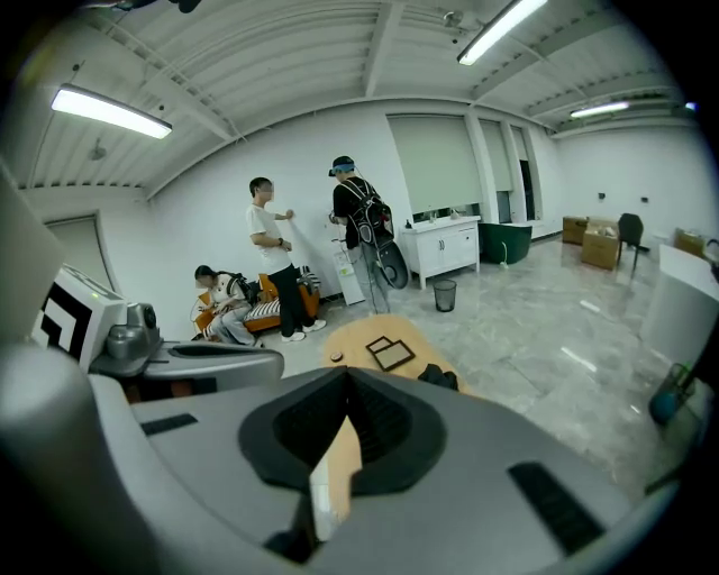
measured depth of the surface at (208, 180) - 1.68 m
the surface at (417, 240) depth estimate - 1.83 m
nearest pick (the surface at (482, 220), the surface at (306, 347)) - the surface at (306, 347)
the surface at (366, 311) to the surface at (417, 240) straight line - 1.00 m
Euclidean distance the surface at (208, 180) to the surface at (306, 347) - 2.57 m
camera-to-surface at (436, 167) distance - 2.10 m
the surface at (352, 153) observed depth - 1.83 m
